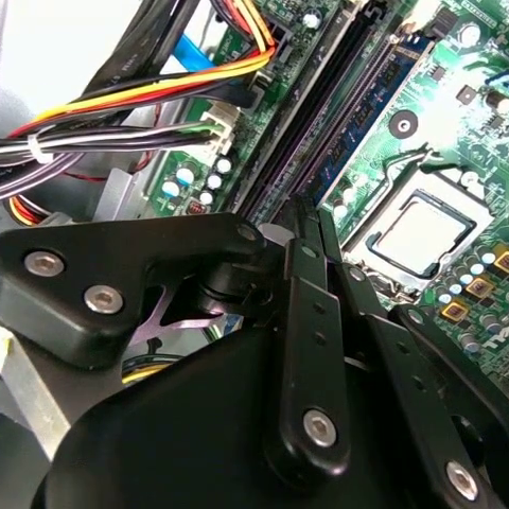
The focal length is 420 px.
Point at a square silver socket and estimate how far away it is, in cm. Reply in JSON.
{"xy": [423, 227], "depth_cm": 19.5}
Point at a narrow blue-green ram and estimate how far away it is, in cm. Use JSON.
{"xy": [375, 101], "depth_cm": 16.9}
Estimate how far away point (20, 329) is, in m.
0.07
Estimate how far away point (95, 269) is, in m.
0.08
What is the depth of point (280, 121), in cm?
17.1
